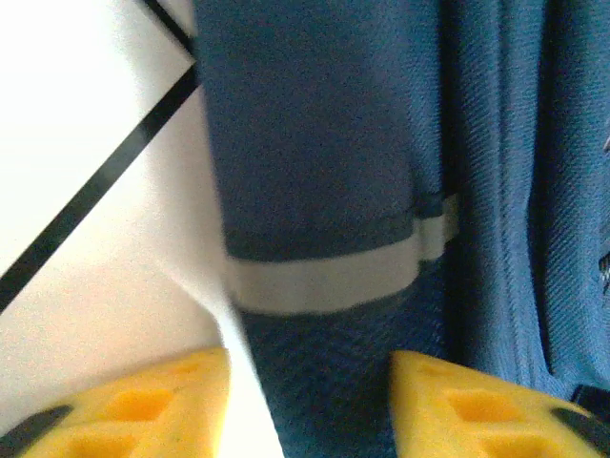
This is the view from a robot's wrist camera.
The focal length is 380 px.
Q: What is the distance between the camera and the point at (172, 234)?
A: roughly 0.083 meters
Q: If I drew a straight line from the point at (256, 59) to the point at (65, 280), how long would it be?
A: roughly 0.055 meters
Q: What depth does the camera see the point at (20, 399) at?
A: roughly 0.069 meters
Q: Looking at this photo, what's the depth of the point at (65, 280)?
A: roughly 0.071 meters
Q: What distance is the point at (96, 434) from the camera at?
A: roughly 0.058 meters
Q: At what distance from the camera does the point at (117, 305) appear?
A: roughly 0.078 meters
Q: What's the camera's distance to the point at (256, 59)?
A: roughly 0.067 meters
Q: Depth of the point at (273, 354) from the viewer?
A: roughly 0.078 meters
